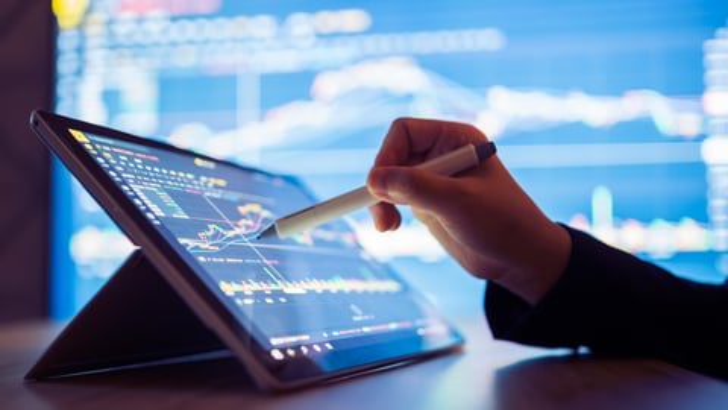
Prompt: Ignore everything else; how wide is the white stylus at pixel <367, 199>? Roughly is fine. Reply in plain English.
Response: A gripper closing on the white stylus at pixel <367, 199> needs an opening of about 1 cm.

Prompt: Tell me the distance from the viewpoint to the tablet at pixel <240, 269>. Roughly is fine. Reply in plain English.
Response: The tablet at pixel <240, 269> appears at a camera distance of 59 cm.

Prompt: Any idea how far the white stylus at pixel <367, 199> is from the tablet at pixel <240, 269>? Roughly is fine. Reply in plain English.
Response: The white stylus at pixel <367, 199> and the tablet at pixel <240, 269> sit about 8 cm from each other.

